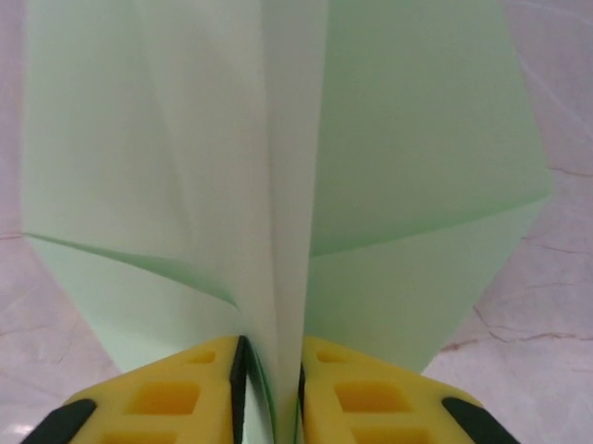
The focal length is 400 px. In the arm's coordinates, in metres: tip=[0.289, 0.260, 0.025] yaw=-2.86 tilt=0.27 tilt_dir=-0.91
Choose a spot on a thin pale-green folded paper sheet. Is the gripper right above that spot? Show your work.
Thin pale-green folded paper sheet: at (285, 162)
Spot straight below the gripper: (271, 327)
Error right in the image ≈ 0.003 m
Error up in the image ≈ 0.044 m
Image right, in the arm's axes = (cos(yaw), sin(yaw)) = (cos(-2.86), sin(-2.86)) = (-0.961, -0.278)
Image up, in the arm's axes = (-sin(yaw), cos(yaw)) = (0.278, -0.961)
Move = error right × image right + error up × image up = 0.003 × (-0.961, -0.278) + 0.044 × (0.278, -0.961) = (0.009, -0.043) m
New position = tip + move = (0.289, 0.260) + (0.009, -0.043) = (0.298, 0.217) m
Distance to move = √(0.009² + (-0.043)²) = 0.044 m
Lined up (within 0.02 m)? 0.044 ≥ 0.02, so no
